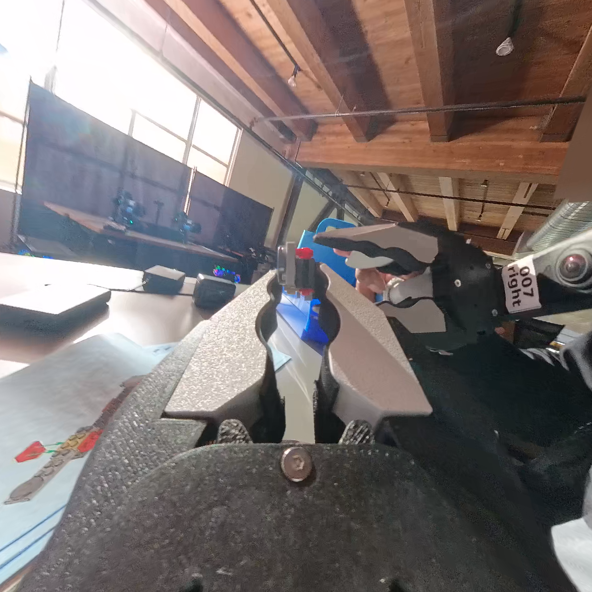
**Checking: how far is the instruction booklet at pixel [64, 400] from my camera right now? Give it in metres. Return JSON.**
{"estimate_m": 0.175}

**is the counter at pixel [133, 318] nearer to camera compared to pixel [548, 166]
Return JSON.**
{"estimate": true}

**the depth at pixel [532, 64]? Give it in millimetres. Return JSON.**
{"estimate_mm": 2432}

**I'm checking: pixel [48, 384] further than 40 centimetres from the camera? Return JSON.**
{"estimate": false}

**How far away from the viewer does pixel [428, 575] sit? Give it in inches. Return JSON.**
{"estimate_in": 1.5}

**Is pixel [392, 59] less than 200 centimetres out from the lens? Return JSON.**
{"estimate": false}

